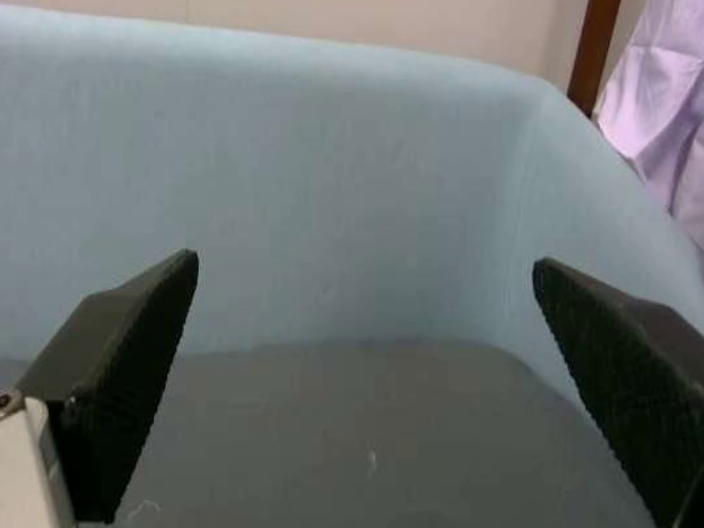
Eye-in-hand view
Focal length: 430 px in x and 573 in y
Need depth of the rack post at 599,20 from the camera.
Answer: 73.7 cm
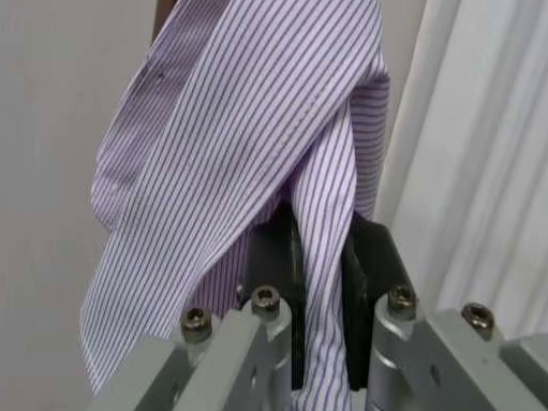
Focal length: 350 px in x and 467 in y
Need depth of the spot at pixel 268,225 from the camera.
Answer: 12.0 cm
